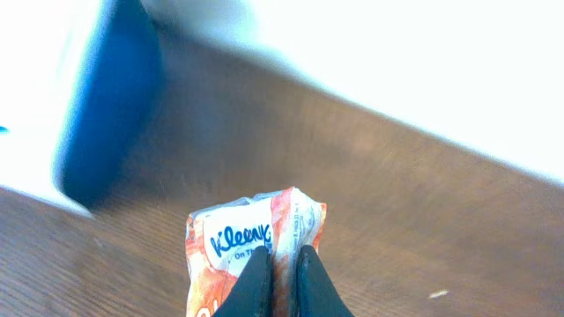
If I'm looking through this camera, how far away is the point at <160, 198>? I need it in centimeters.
17.8 centimeters.

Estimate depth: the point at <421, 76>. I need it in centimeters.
16.2 centimeters.

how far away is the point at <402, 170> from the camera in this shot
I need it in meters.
0.195 meters.

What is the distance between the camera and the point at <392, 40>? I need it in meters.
0.149 meters.

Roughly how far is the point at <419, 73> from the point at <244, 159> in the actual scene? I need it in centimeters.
11.7 centimeters.

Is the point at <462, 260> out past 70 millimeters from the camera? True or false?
True.

